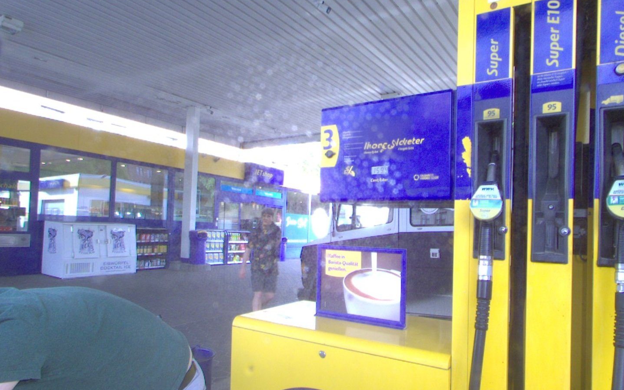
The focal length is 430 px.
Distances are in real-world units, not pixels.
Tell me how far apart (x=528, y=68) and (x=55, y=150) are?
11113mm

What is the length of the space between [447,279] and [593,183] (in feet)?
14.2

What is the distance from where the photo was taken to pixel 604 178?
3.59 feet

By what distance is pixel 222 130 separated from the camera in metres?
15.6

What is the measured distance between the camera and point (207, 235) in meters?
12.4

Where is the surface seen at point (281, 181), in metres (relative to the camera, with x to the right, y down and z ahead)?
(-1.17, -0.48, 16.86)

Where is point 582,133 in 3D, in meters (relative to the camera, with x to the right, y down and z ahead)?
(0.81, -0.18, 1.28)

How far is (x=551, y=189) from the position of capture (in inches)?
50.5

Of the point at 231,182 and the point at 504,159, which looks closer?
the point at 504,159

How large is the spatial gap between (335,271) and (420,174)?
15.7 ft

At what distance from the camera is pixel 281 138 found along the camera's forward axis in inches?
652

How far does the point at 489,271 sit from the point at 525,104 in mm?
4203

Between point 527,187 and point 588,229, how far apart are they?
0.35m

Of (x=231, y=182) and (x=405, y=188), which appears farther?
(x=231, y=182)

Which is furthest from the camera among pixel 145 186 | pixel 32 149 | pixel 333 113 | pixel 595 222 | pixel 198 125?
pixel 145 186

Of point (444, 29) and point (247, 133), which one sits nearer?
point (444, 29)

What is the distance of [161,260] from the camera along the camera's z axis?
1196 centimetres

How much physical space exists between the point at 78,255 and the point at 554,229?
10.3 meters

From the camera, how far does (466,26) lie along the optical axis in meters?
1.19

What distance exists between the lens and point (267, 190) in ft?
63.3

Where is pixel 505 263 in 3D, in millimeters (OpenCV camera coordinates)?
(2196, 747, 4815)

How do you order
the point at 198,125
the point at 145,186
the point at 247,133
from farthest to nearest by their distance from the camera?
the point at 145,186 → the point at 247,133 → the point at 198,125

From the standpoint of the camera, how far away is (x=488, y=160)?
1.36 meters
